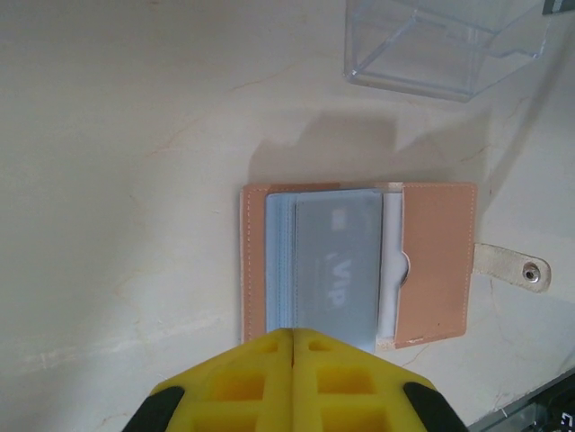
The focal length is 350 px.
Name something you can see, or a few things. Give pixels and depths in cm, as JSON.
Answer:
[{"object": "grey vip card", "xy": [340, 270], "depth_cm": 18.6}]

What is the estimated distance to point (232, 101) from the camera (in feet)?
0.530

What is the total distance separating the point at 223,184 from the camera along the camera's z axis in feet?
0.539

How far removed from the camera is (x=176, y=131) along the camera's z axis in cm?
15.2

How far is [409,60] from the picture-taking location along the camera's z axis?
0.688 feet

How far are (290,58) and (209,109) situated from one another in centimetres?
5.0

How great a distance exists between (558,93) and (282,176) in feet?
0.885

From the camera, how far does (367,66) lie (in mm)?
196

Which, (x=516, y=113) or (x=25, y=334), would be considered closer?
(x=25, y=334)

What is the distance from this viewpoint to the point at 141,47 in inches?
5.55

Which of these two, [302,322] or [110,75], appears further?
[302,322]

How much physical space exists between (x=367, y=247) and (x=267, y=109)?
0.090 metres

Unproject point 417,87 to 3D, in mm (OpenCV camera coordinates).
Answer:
(79, -78, 216)

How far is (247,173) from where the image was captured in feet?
0.557

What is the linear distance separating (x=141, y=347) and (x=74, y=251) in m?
0.051

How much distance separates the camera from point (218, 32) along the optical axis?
0.508ft

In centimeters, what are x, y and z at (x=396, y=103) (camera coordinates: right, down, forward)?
(6.5, -6.6, 20.9)
